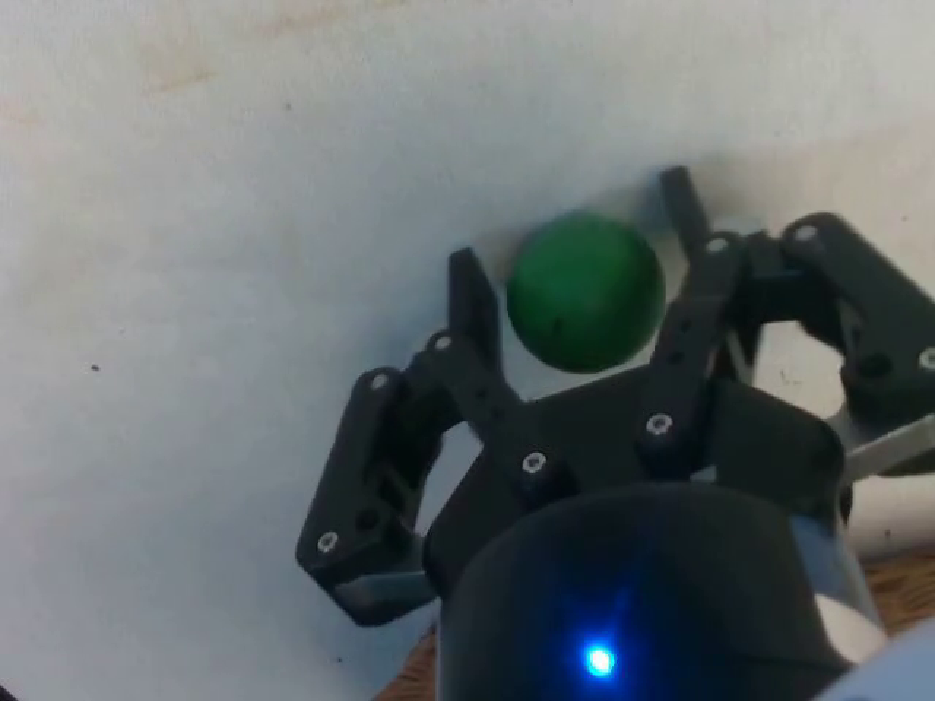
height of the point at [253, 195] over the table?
~0 mm

